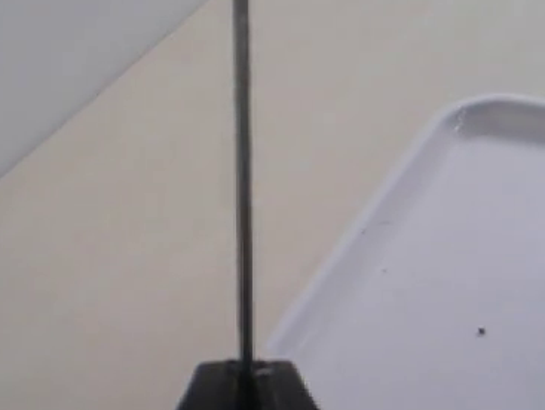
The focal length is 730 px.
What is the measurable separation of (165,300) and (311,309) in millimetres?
71

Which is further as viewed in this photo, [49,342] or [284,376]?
[49,342]

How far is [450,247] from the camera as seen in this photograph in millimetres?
298

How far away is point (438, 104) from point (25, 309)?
22.3cm

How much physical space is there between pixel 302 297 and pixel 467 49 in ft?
0.597

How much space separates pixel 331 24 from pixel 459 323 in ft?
0.784

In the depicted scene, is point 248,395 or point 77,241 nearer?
point 248,395

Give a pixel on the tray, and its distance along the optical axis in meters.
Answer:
(538,284), 0.275 meters

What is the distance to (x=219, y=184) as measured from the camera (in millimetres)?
368

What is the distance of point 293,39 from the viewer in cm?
45.1

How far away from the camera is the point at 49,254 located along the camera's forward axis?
36.5cm

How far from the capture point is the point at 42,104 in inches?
17.16

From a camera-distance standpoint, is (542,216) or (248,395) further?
(542,216)

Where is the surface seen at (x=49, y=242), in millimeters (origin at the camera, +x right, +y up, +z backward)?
(-115, -19, -371)

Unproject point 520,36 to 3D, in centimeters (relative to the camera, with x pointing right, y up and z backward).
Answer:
(12.8, 8.7, -38.9)

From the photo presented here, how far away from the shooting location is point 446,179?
326 millimetres

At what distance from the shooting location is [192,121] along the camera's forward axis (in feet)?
1.367

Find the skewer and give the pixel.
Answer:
[244, 121]

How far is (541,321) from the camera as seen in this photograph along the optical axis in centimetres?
26.3
